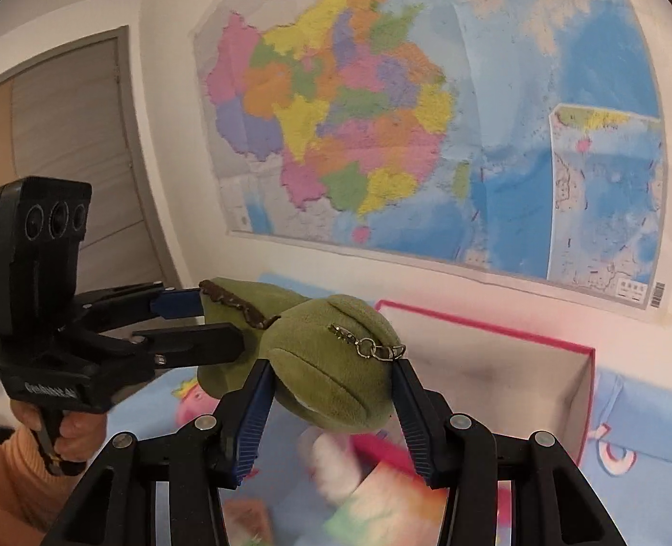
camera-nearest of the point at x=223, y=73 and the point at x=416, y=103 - The point at x=416, y=103
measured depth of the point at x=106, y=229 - 42.2 inches
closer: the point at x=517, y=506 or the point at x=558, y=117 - The point at x=517, y=506
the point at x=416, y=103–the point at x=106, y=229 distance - 55.3 inches
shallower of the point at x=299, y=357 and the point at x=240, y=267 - The point at x=299, y=357
